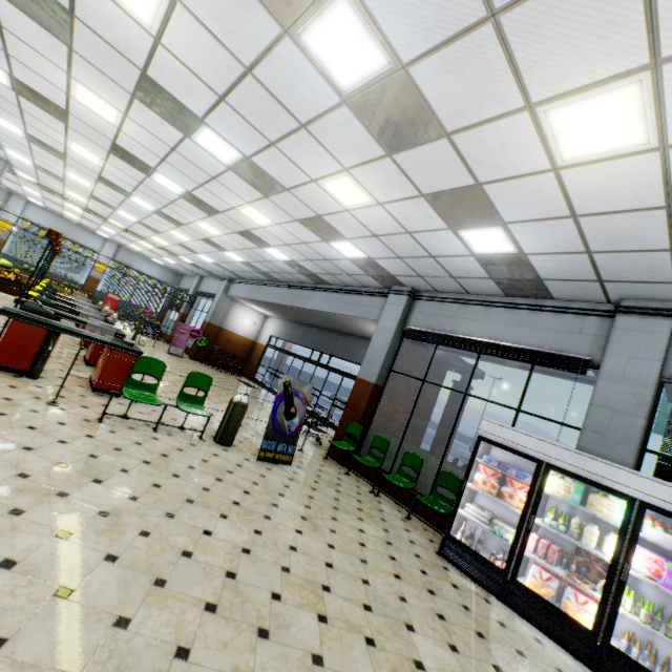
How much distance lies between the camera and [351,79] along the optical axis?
363cm

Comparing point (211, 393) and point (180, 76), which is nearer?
point (180, 76)

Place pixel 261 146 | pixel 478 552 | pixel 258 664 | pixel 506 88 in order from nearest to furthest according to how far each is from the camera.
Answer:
pixel 258 664, pixel 506 88, pixel 478 552, pixel 261 146

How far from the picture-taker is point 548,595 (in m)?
4.39

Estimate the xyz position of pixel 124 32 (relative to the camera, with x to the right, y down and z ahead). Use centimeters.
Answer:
(-268, -385, 425)

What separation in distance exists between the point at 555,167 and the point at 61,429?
6812 millimetres

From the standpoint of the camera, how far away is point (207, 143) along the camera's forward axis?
605 cm

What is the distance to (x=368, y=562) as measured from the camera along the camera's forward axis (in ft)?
13.8

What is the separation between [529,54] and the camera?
275cm

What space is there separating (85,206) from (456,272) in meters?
17.2

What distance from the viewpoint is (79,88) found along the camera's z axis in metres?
5.97

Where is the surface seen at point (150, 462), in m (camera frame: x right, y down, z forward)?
(-2.49, 1.70, 4.52)

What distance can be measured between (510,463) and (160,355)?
46.9 ft

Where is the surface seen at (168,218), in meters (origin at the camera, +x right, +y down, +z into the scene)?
(-6.02, -4.21, 12.07)

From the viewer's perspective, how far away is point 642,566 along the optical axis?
155 inches

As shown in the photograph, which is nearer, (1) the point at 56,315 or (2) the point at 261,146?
(2) the point at 261,146

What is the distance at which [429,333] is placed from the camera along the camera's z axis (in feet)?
27.0

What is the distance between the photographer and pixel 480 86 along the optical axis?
3.16 meters

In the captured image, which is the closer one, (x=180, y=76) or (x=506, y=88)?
(x=506, y=88)

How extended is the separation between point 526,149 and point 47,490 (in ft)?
19.3

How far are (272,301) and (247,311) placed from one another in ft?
19.4

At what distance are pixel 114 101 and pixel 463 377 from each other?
1237 cm

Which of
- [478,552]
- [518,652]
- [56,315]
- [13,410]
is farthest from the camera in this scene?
[56,315]
